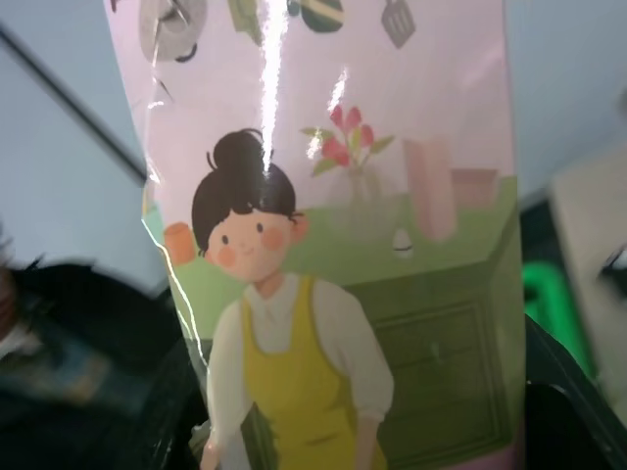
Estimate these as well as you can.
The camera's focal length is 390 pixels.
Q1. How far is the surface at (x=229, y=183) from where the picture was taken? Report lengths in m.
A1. 0.062 m

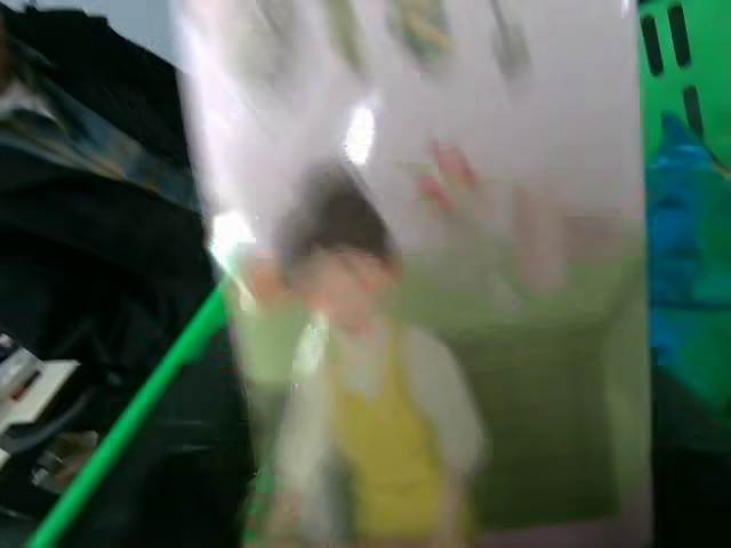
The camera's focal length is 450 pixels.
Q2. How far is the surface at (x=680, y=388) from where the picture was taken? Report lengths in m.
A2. 0.067 m

